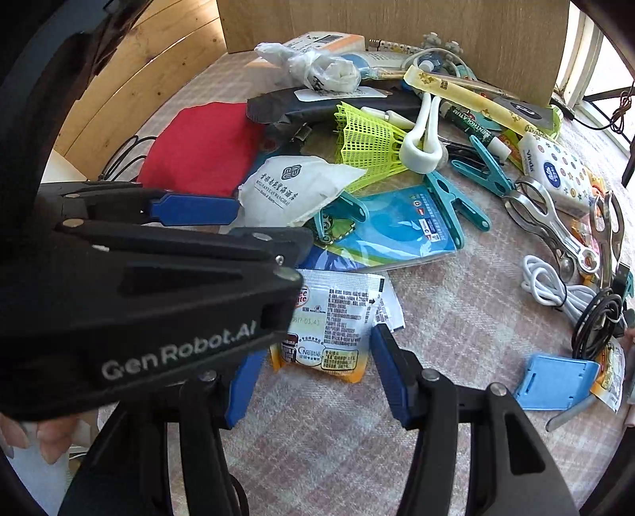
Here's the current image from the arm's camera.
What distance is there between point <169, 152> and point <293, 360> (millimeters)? 171 mm
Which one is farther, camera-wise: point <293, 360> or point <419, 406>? point <293, 360>
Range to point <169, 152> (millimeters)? 148 mm
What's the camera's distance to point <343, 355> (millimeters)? 112 mm
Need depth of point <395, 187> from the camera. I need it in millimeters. 144 mm
